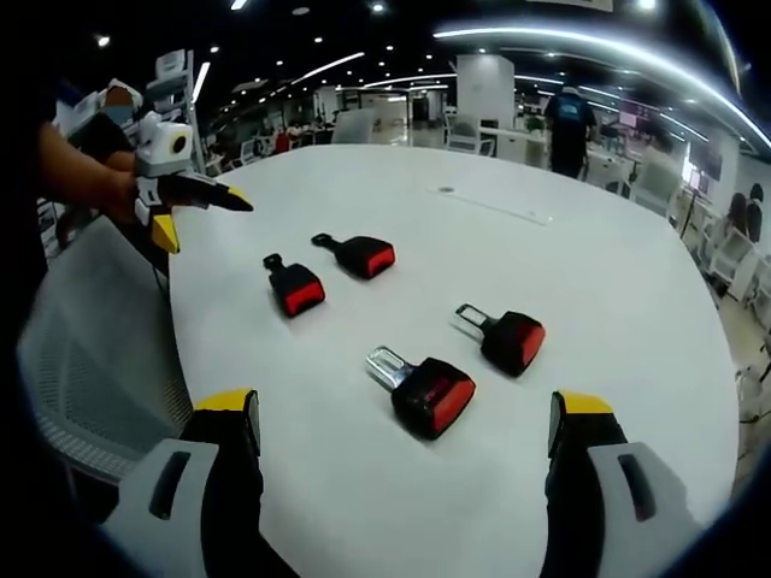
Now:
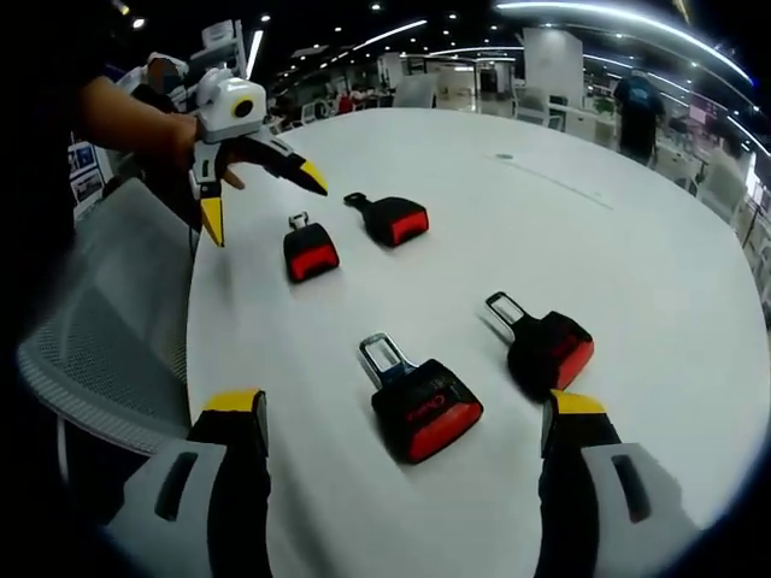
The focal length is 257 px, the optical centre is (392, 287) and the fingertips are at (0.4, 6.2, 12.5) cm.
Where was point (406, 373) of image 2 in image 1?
[410, 372]
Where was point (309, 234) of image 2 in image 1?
[293, 274]
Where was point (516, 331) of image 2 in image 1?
[484, 330]
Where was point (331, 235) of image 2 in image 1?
[317, 274]
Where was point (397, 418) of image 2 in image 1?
[413, 406]
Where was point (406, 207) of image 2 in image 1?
[376, 245]
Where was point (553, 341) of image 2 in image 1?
[513, 331]
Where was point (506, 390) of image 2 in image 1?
[486, 372]
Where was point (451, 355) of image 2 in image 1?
[438, 355]
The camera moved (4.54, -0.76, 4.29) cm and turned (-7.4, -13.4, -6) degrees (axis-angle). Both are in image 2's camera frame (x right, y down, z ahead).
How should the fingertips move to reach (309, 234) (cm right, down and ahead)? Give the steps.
Match in image 1: (293, 274)
Lens distortion: small
Corrected for the turn = (293, 274) rotated by (7.4, 13.4, 6) degrees = (360, 235)
Disparity in x = 360 - 309 = 51 px
Pixels from centre = 360 - 392 = -32 px
Depth = (focal length * move right - pixels from centre * move ahead) / disparity = (257 * 4.54 - (-32) * 4.29) / 51 = (1166.78 - (-137.28)) / 51 = 1304.06 / 51 = 25.6 cm
Right of the camera ~ -8.9 cm
Down from the camera ~ -5.6 cm
From the fingertips = (right, down, depth) - fingertips = (-8.9, -5.6, 25.6) - (0.4, 6.2, 12.5) = (-9.3, -11.8, 13.1) cm
Would the fingertips close on that exact spot? no
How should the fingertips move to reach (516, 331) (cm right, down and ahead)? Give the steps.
Match in image 1: (484, 330)
Lens distortion: too large to triangulate
Estimated depth ~ 15.4 cm
Right of the camera ~ 8.2 cm
Down from the camera ~ 2.9 cm
From the fingertips = (right, down, depth) - fingertips = (8.2, 2.9, 15.4) - (0.4, 6.2, 12.5) = (7.8, -3.3, 2.9) cm
Would the fingertips close on that exact spot? no
